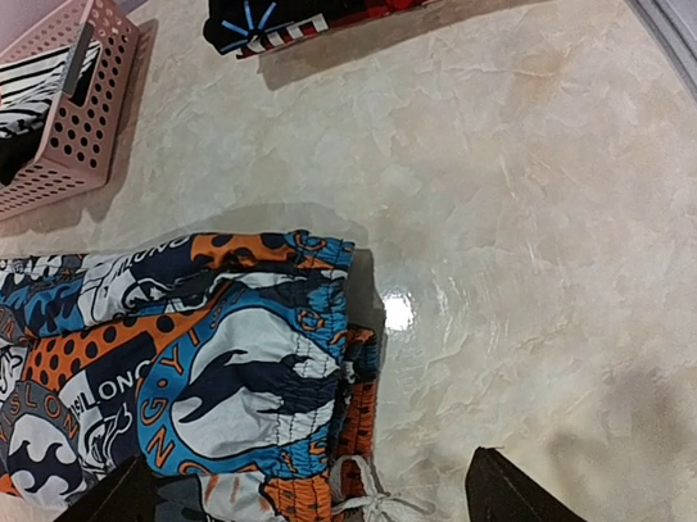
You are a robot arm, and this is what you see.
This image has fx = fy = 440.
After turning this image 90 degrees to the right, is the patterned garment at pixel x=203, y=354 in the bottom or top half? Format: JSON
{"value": "top"}
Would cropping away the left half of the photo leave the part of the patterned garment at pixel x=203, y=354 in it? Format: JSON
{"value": "no"}
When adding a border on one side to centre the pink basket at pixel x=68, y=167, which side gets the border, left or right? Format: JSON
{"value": "left"}
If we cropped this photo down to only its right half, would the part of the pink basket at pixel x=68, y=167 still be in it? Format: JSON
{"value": "no"}
